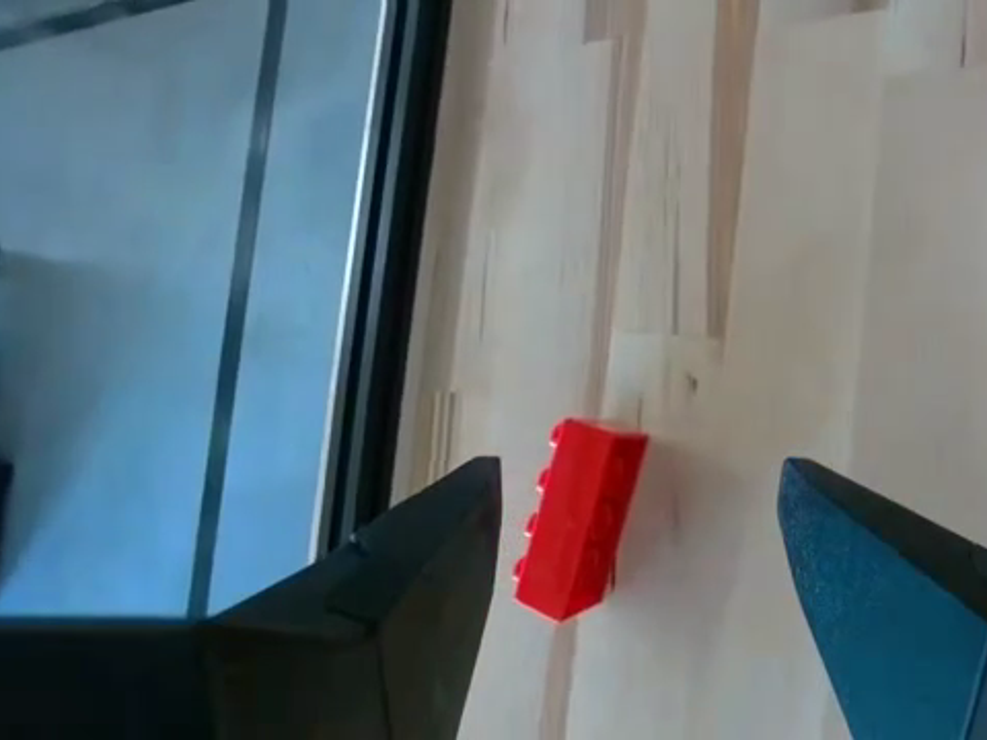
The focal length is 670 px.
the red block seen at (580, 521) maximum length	66 millimeters
